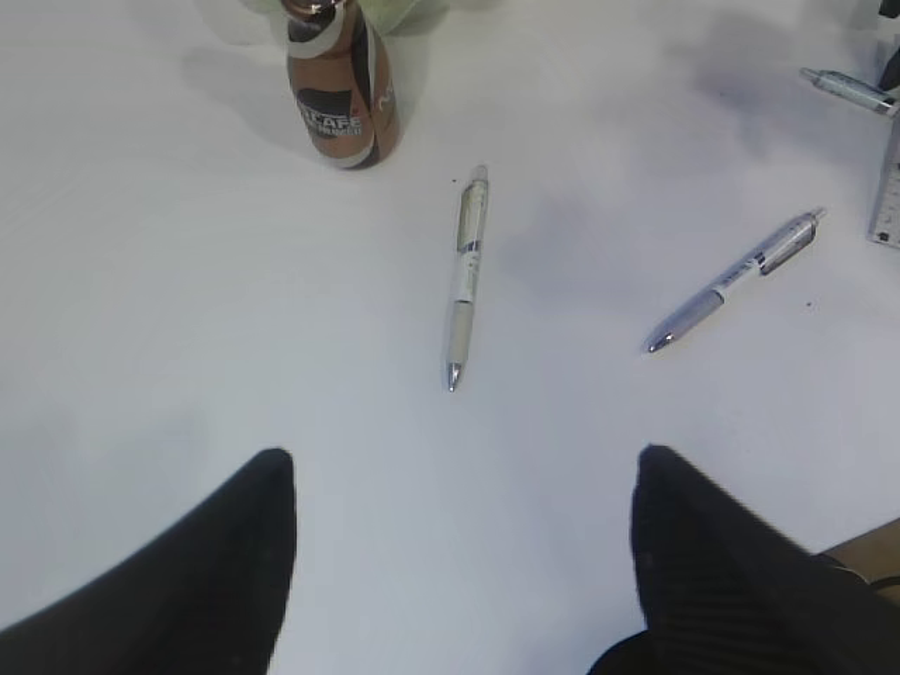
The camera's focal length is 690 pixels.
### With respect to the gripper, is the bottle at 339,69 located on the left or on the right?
Hmm, left.

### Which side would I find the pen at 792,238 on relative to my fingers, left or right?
Going by the photo, right.

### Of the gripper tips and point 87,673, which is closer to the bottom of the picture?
Point 87,673 is nearer the bottom of the picture than the gripper tips.

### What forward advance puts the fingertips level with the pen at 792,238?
31.6 cm or so.

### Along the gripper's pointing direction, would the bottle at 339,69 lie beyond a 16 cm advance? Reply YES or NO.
YES

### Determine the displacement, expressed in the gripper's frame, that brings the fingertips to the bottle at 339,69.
You'd move 6.1 cm left, 6.2 cm up and 27.8 cm forward.

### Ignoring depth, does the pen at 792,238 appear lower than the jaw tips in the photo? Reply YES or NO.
NO.

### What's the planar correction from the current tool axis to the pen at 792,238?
Aligning the claw with the pen at 792,238 in the gripper's frame takes 20.5 cm right and 3.7 cm down.

